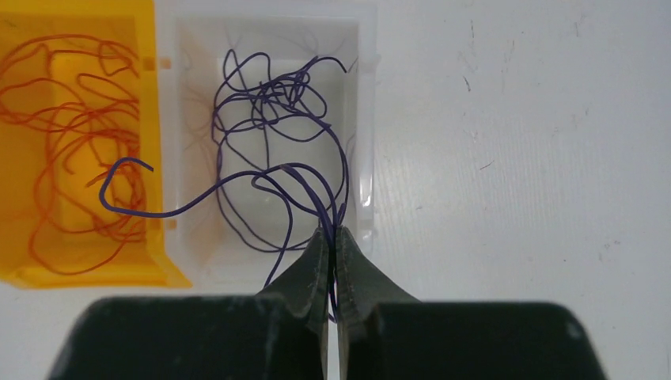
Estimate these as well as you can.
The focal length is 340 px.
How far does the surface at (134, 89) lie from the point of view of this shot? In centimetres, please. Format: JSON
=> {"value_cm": 25.0}
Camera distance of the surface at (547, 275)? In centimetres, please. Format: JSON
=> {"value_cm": 29.3}
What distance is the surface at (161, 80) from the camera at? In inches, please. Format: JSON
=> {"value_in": 7.4}
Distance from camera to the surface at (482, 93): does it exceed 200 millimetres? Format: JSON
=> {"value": true}
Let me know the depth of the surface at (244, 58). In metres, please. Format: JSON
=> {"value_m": 0.256}
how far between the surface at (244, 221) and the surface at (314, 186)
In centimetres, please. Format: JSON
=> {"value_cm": 6.1}
